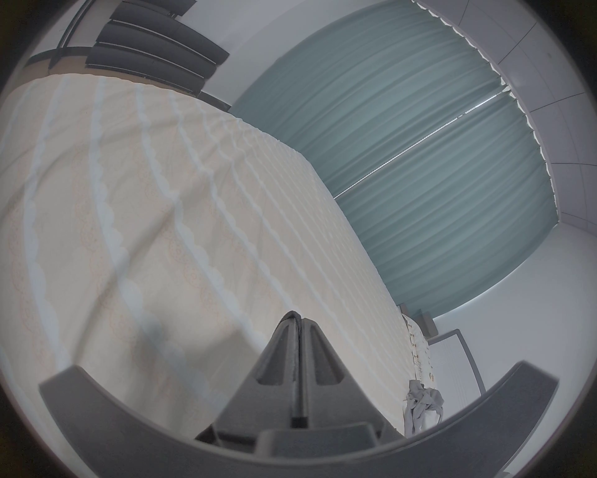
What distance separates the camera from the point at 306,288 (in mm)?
280

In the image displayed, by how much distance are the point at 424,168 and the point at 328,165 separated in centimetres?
86.8

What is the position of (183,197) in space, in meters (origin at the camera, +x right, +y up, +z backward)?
(-0.134, 0.049, -0.162)

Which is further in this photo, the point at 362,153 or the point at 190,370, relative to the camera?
the point at 362,153

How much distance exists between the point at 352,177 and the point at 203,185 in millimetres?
1400

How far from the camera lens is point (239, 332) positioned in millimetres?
146

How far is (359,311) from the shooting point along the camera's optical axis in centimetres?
42.9

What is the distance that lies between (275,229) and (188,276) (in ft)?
0.596

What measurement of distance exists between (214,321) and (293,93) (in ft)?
6.583

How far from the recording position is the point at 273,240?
0.275 meters

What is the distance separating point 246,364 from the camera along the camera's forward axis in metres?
0.132

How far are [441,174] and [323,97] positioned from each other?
4.250 feet

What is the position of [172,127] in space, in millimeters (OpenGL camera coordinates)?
(-210, 187, -192)

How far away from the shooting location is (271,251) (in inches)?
10.11

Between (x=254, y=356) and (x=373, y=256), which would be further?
(x=373, y=256)

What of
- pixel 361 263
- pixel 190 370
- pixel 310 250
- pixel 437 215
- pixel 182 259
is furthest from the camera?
pixel 437 215

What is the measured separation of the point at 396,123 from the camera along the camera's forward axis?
1073mm

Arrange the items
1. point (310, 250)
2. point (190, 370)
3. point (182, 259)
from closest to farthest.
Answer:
point (190, 370) < point (182, 259) < point (310, 250)

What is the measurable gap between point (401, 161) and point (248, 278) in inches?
60.59

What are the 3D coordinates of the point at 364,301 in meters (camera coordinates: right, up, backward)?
(0.226, -0.213, -0.507)

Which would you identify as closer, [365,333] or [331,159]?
[365,333]

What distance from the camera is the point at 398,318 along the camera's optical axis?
916mm

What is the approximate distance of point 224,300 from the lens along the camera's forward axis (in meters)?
0.153
